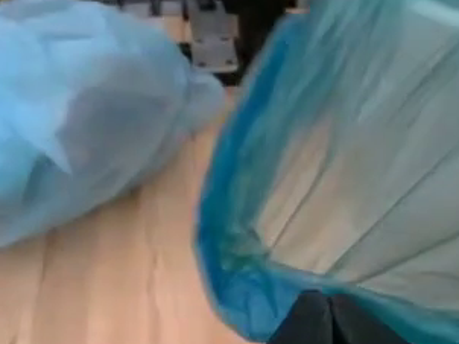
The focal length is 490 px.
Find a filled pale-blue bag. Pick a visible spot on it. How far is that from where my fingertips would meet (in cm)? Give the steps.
Where the fingertips would meet: at (335, 318), depth ≈ 11.0 cm
Filled pale-blue bag: at (12, 105), depth ≈ 36.0 cm
Ahead = object depth - fingertip depth = 36.0 - 11.0 = 25.0 cm
Right of the fingertips ≈ -21.4 cm
Down from the fingertips ≈ -11.2 cm
Straight-line distance = sqrt(ahead^2 + right^2 + down^2) = sqrt(25.0^2 + (-21.4)^2 + (-11.2)^2) = 34.8 cm
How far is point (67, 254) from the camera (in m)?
0.424
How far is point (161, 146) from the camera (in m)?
0.464
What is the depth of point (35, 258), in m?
0.422
